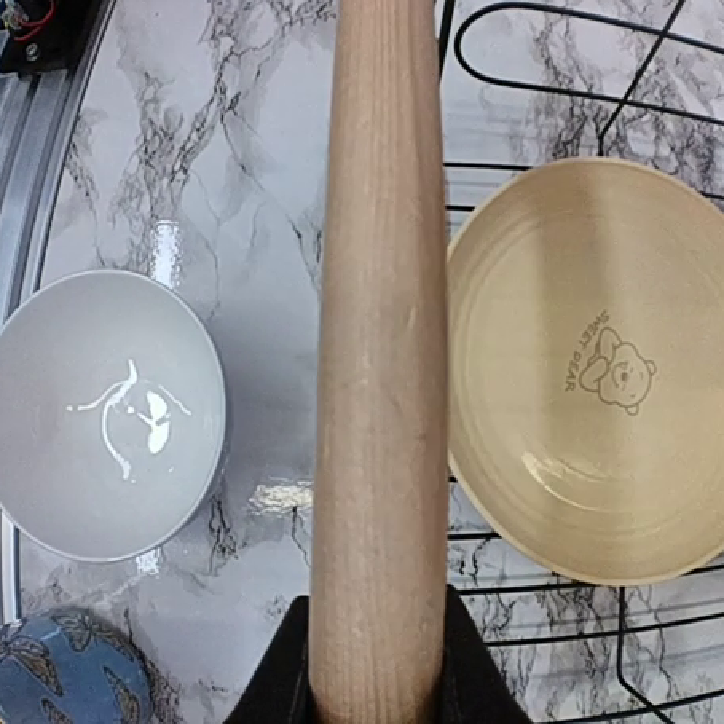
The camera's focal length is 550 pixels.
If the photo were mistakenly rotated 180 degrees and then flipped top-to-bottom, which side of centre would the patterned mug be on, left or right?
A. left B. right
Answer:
B
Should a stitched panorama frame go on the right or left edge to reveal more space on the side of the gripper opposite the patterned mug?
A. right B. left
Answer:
A
